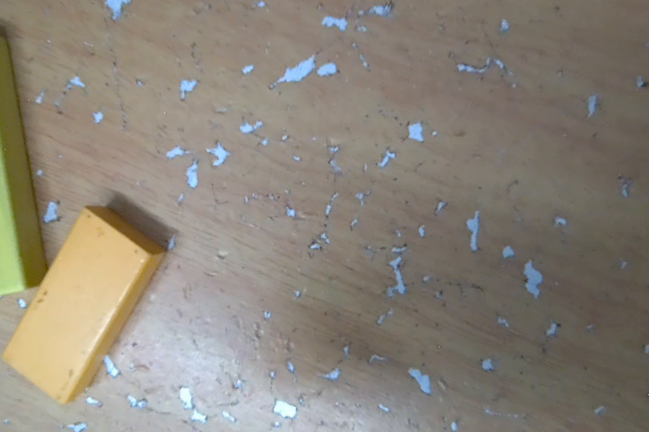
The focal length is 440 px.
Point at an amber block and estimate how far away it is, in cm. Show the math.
Location: (83, 302)
Edges: (41, 281), (123, 327)
Span in the image = √((123 − 41)² + (327 − 281)²) = 94 px
Real span ≈ 3.2 cm
Distance = focal length × real span ÷ span in the image = 440 × 3.2 ÷ 94 = 15.0 cm
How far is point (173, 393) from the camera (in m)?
0.17
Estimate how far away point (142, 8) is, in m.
0.16
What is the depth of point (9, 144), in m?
0.16
